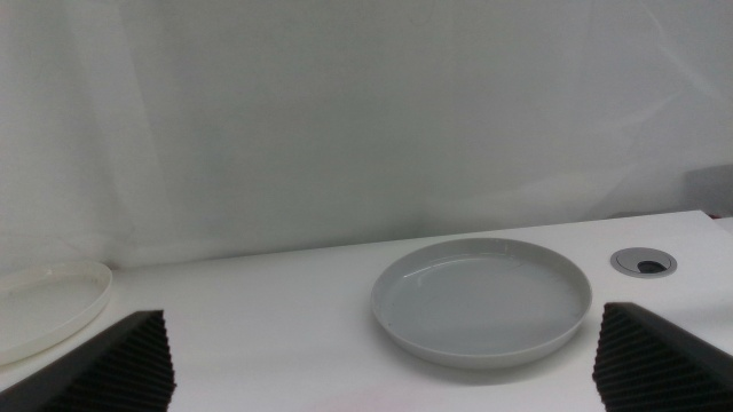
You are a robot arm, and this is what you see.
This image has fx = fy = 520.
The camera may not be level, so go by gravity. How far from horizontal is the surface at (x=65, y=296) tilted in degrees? about 2 deg
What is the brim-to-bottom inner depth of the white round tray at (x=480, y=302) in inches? about 0.6 inches
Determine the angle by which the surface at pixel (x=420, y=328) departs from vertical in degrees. about 89 deg
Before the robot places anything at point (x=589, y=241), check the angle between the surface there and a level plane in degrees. about 0 deg
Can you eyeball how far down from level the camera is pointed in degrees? about 22 deg
